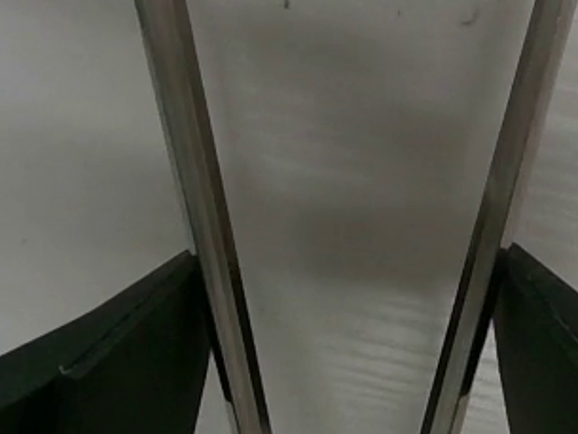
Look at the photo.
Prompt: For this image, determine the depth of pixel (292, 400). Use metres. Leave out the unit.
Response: 0.181

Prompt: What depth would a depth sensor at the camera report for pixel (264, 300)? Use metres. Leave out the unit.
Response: 0.173

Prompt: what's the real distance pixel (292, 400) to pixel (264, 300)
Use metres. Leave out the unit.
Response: 0.026

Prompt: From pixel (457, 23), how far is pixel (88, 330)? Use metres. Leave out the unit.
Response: 0.090

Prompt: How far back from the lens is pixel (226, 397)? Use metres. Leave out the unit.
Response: 0.179

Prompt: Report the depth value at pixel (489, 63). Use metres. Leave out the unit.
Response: 0.146

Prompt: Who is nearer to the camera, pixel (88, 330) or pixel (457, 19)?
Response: pixel (88, 330)

